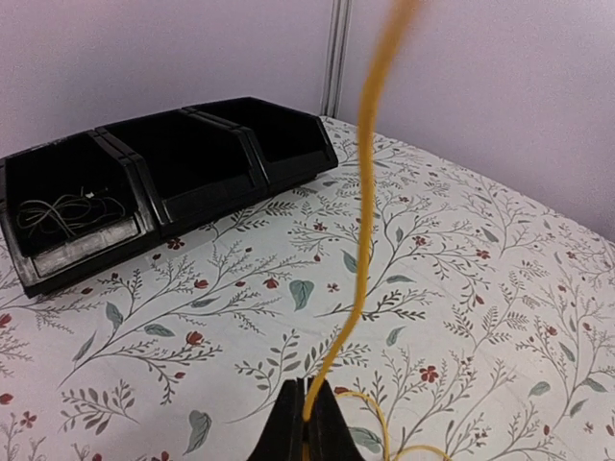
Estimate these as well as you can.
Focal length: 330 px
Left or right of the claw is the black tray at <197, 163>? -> Left
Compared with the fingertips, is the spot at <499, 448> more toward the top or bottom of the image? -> Bottom
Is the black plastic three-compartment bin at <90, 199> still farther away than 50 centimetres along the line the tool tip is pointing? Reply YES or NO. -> NO
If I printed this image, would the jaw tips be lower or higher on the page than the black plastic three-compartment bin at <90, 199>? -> Lower
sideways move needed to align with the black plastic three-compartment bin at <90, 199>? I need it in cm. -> 24.8 centimetres to the left
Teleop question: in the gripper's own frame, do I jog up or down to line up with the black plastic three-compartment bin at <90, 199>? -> Down
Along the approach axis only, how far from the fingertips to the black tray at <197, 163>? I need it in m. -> 0.320 metres
